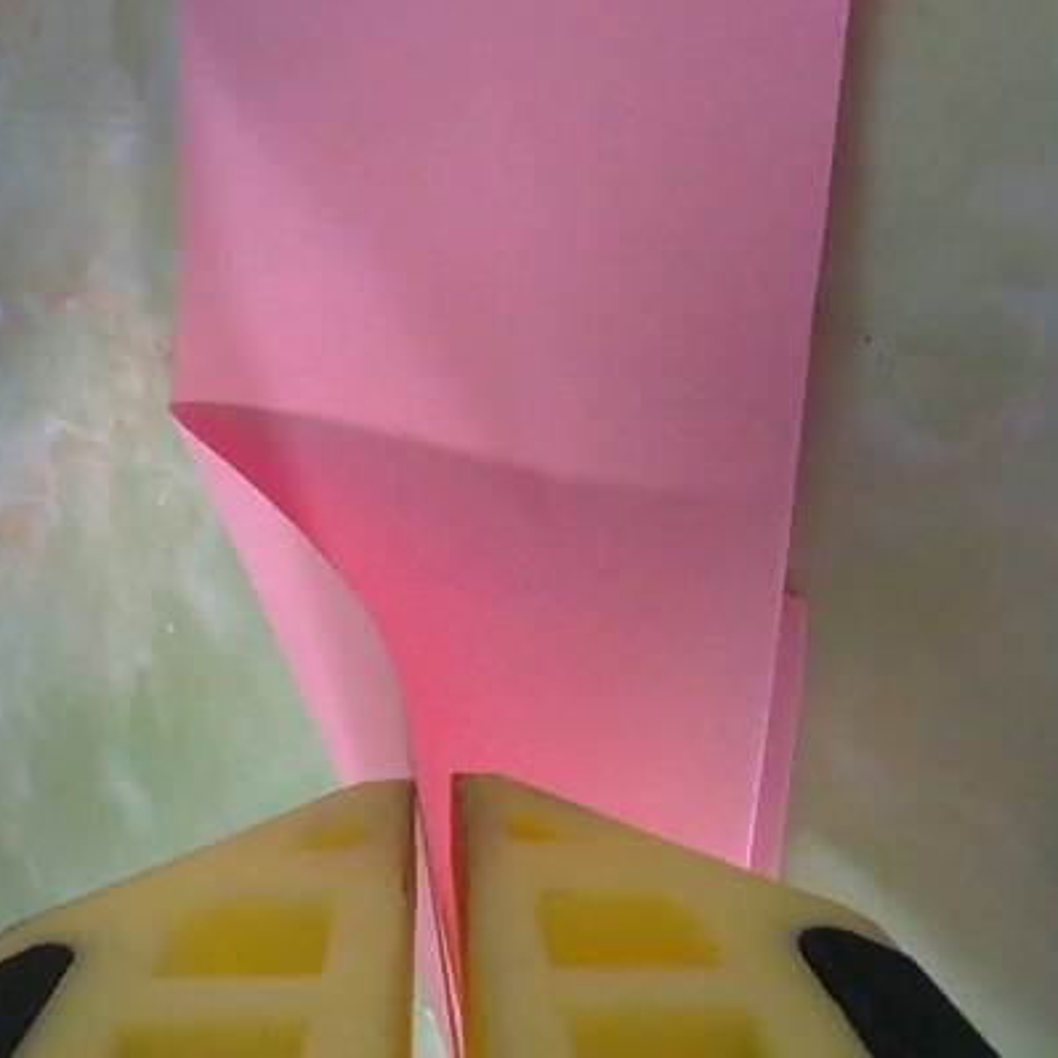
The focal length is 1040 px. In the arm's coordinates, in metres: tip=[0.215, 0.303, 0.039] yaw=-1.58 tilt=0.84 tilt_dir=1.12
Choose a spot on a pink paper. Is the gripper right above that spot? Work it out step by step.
Pink paper: at (517, 33)
Going straight down, the gripper lands at: (601, 739)
Offset right in the image ≈ -0.010 m
Offset up in the image ≈ 0.075 m
Image right, in the arm's axes = (cos(yaw), sin(yaw)) = (cos(-1.58), sin(-1.58)) = (-0.009, -1.000)
Image up, in the arm's axes = (-sin(yaw), cos(yaw)) = (1.000, -0.009)
Move = offset right × image right + offset up × image up = -0.010 × (-0.009, -1.000) + 0.075 × (1.000, -0.009) = (0.075, 0.009) m
New position = tip + move = (0.215, 0.303) + (0.075, 0.009) = (0.290, 0.312) m
Distance to move = √(0.075² + 0.009²) = 0.076 m
Lined up (within 0.02 m)? 0.076 ≥ 0.02, so no
